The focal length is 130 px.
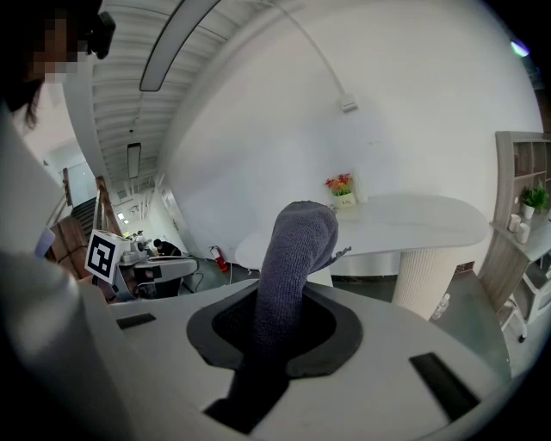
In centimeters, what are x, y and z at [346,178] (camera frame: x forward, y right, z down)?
(66.4, 38.8, -21.5)

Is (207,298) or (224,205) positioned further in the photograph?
(224,205)

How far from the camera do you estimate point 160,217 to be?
3.46 meters

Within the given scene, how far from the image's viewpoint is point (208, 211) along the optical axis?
1718mm

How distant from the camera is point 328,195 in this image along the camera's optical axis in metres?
0.85

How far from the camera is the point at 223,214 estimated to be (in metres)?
1.56

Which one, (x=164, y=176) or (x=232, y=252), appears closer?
(x=232, y=252)

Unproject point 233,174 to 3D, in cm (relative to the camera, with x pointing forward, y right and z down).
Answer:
(120.5, -42.1, -41.7)

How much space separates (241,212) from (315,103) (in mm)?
1154

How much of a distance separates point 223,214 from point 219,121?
1.04 m

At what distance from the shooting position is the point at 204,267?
95.72 inches

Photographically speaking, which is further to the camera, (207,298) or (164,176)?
(164,176)

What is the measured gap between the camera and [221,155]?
1182mm

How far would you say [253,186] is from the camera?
3.759 feet

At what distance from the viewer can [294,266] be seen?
83 millimetres

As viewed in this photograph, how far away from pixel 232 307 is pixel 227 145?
4.381ft

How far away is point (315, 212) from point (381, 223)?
51.4 cm

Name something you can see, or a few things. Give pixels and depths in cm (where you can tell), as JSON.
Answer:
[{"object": "dark grey cloth", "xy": [293, 267], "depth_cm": 8.2}, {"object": "tabletop", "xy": [405, 226]}]
